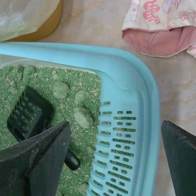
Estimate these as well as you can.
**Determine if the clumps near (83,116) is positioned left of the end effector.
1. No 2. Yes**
2

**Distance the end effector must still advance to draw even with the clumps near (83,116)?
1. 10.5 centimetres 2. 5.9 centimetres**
1

